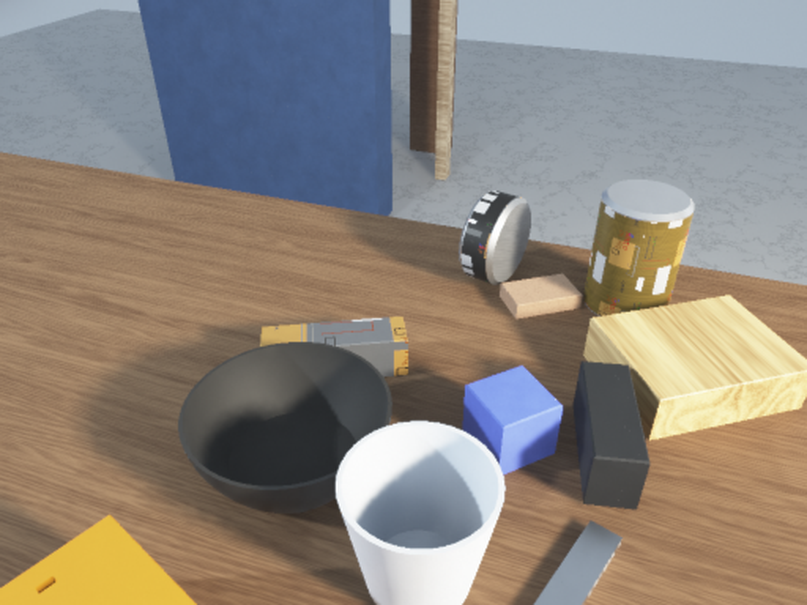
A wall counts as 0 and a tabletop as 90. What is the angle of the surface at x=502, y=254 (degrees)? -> 0
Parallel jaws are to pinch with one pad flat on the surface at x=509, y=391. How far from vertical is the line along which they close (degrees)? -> 0
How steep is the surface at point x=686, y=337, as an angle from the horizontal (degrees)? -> 0
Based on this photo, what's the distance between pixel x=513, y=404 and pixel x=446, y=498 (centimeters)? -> 8.2
